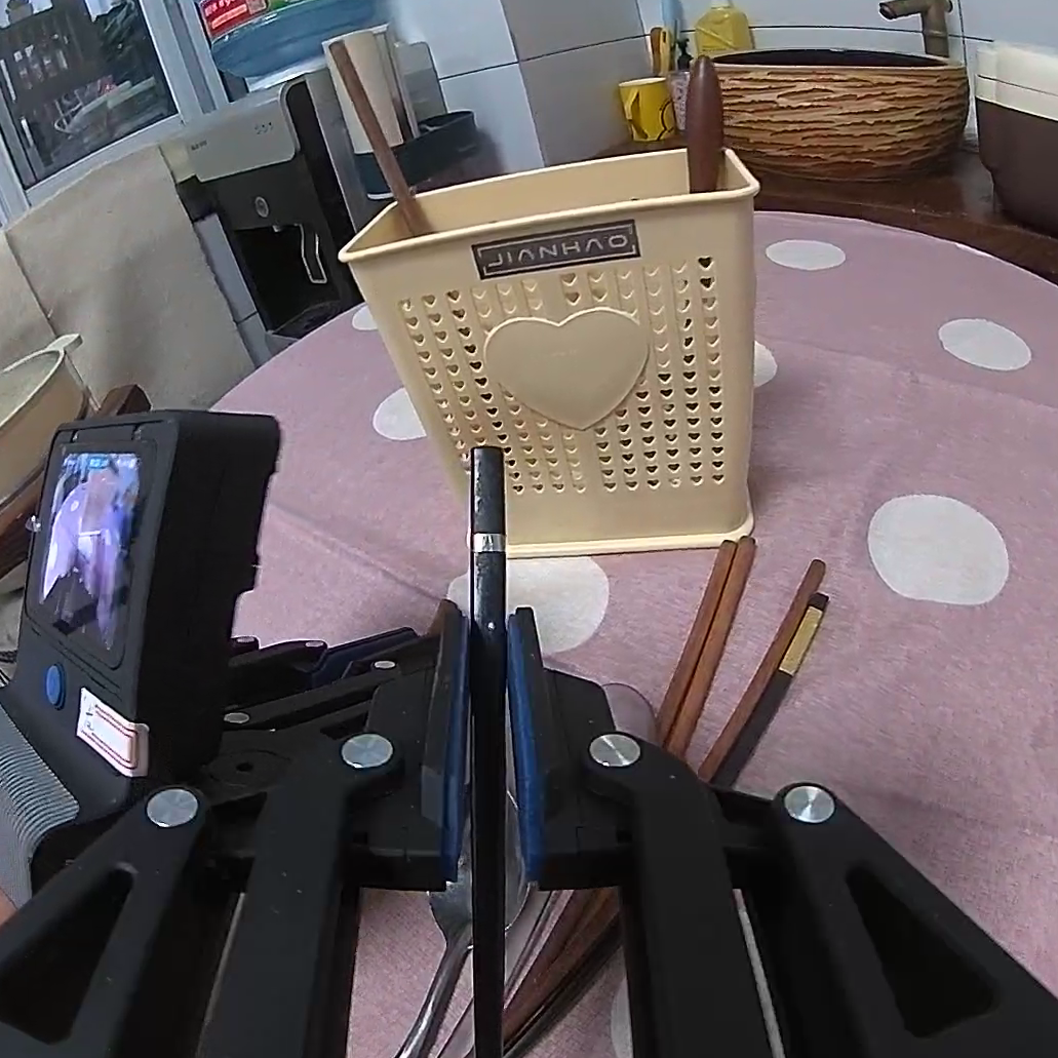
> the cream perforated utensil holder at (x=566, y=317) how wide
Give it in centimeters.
About 12.9 centimeters, judging by the image.
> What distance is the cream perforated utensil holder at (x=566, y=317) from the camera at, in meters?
0.205 meters.
